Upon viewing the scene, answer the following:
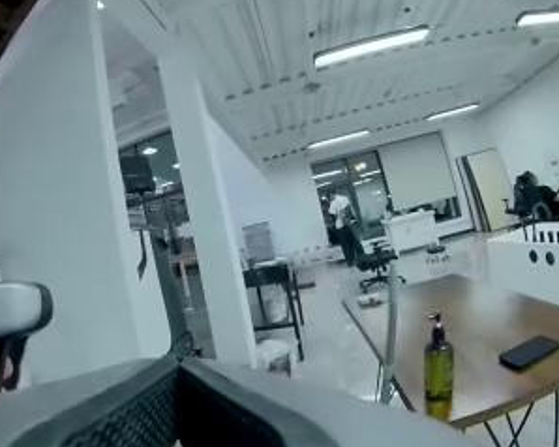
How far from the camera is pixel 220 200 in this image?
186.5cm

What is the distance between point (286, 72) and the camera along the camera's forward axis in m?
3.256

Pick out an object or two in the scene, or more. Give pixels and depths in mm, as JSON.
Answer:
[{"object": "mop handle", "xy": [391, 340], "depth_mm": 683}]

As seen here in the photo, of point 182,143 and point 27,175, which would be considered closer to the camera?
point 27,175

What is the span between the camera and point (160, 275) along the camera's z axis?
1.666 meters

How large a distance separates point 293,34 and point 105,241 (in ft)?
8.610

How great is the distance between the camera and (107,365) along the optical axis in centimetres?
101.3

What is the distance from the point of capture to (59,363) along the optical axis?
1034 mm

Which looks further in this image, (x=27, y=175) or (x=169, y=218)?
(x=169, y=218)

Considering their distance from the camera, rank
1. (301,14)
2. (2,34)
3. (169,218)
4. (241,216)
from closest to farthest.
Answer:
1. (2,34)
2. (301,14)
3. (241,216)
4. (169,218)

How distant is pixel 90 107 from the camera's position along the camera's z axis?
1.025 meters

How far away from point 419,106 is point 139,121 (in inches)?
270.13

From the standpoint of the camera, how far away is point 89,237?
1.021 meters

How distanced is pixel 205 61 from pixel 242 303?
2.232 metres

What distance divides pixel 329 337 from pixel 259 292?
87.8 cm

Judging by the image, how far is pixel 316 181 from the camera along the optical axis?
654.4 centimetres

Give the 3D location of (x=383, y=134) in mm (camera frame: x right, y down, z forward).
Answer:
(2240, -1824, 6025)

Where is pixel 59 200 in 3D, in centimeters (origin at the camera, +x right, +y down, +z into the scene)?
(-100.0, -11.0, 103.6)
